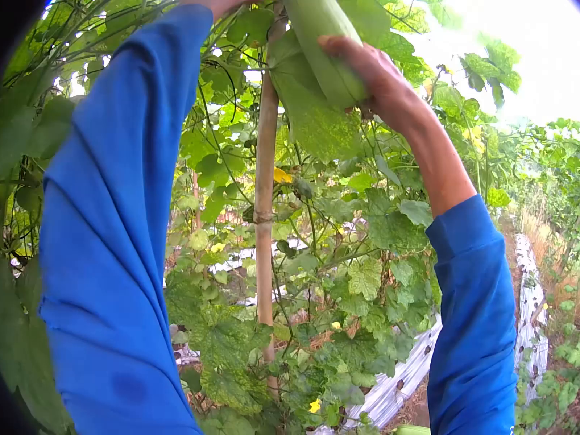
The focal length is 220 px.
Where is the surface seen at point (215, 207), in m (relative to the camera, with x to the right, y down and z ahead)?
(-0.175, -0.024, 0.503)

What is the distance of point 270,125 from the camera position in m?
0.345

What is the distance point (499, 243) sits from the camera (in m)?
0.127

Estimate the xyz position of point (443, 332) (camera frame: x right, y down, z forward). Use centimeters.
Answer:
(15.8, 12.0, 16.7)

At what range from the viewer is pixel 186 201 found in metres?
1.483

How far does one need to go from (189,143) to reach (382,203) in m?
0.501

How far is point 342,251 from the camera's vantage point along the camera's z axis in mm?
758

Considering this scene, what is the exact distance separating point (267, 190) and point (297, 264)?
0.808 ft

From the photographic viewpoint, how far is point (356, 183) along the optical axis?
967 mm

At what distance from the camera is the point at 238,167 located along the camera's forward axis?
1.583 ft

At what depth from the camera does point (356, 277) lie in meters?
0.522

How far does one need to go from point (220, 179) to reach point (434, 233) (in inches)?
16.62

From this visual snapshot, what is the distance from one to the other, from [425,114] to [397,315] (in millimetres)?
710

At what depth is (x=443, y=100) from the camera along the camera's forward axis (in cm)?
38.1

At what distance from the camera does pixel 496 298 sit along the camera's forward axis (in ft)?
0.395

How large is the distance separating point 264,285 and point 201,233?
4.173ft

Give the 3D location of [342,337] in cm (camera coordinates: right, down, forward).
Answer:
(18.8, 44.1, 71.5)

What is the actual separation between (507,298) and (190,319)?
0.425m
